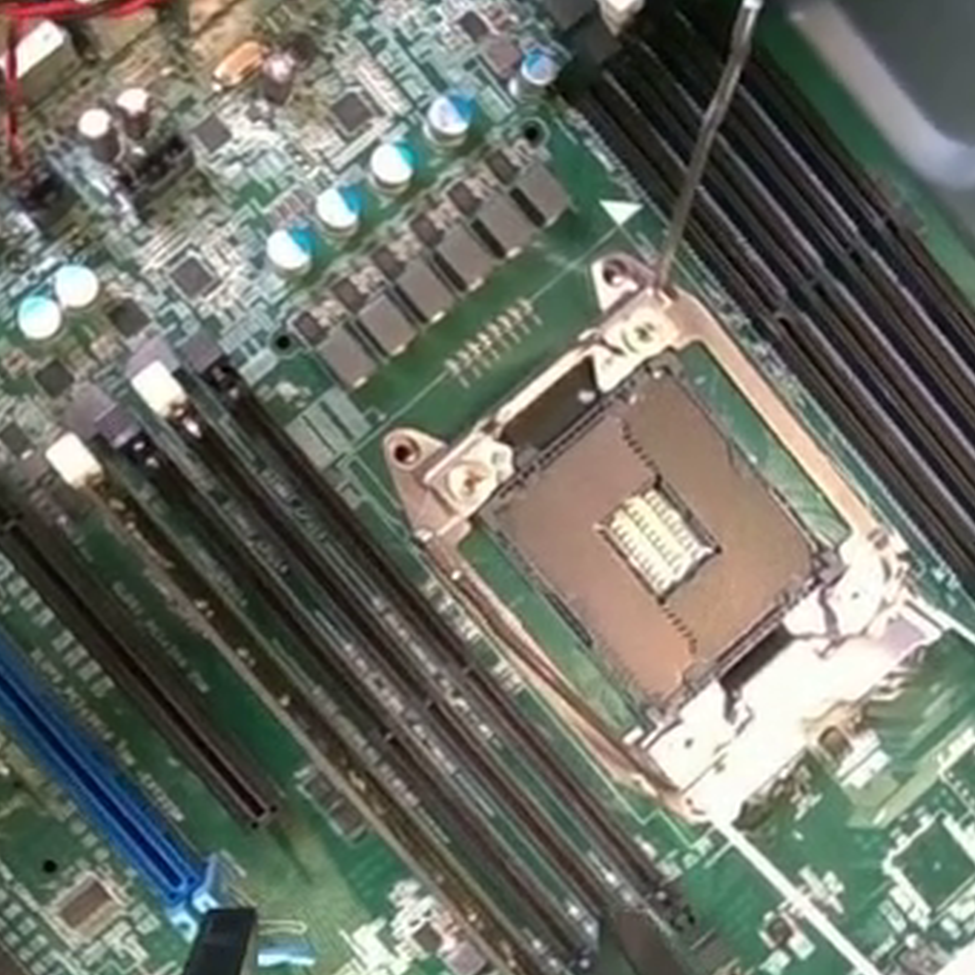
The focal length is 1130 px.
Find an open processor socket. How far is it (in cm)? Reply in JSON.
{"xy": [672, 537], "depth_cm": 23.0}
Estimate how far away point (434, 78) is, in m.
0.227
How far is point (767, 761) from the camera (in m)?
0.219
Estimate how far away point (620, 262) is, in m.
0.229
